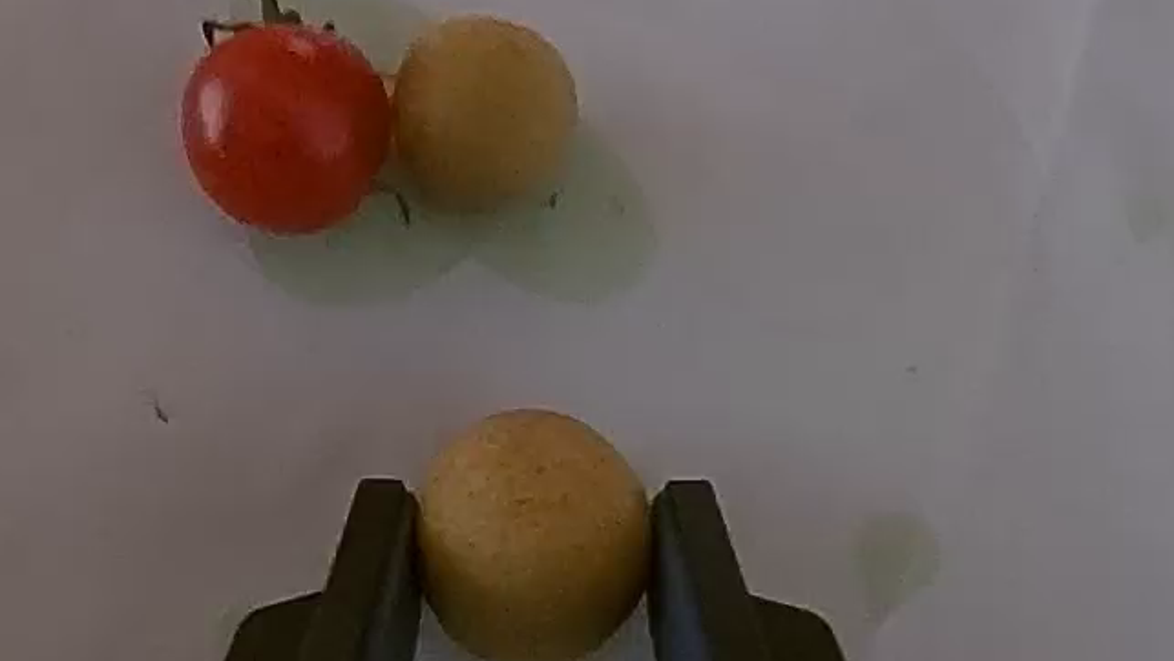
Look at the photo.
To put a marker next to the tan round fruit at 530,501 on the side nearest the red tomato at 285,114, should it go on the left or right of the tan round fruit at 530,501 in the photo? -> left
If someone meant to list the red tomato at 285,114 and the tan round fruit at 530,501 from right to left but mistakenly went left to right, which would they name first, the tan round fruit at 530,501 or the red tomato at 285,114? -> the red tomato
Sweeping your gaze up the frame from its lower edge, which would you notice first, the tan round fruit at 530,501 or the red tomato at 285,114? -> the tan round fruit
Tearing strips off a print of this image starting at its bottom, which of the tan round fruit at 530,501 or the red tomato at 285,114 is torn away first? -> the tan round fruit
